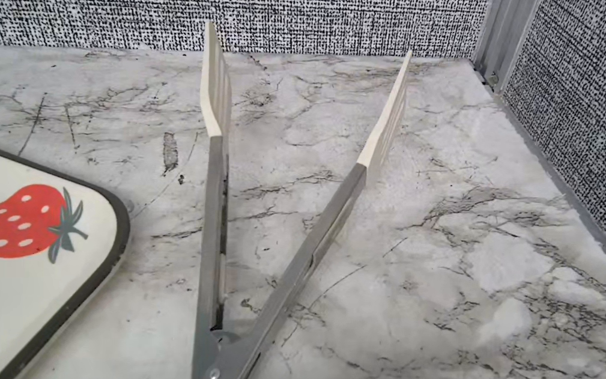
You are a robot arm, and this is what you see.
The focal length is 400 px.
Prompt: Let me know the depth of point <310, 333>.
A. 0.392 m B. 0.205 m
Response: B

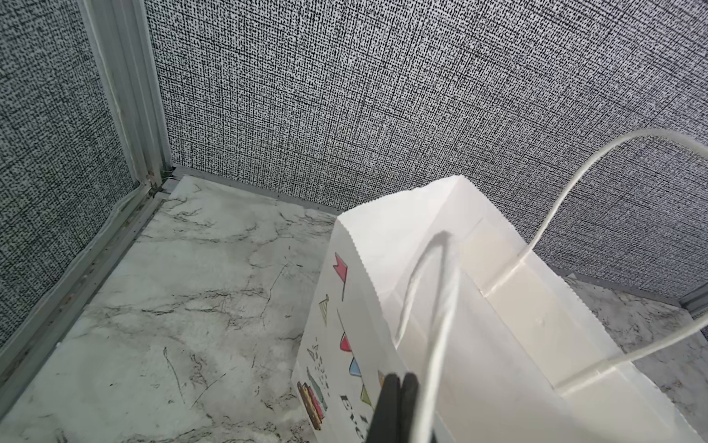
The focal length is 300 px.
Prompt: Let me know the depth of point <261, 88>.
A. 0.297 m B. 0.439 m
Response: B

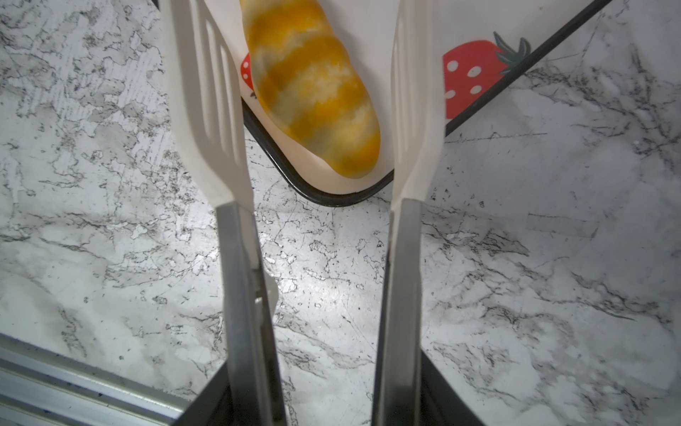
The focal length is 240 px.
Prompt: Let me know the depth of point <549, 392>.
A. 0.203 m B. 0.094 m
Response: A

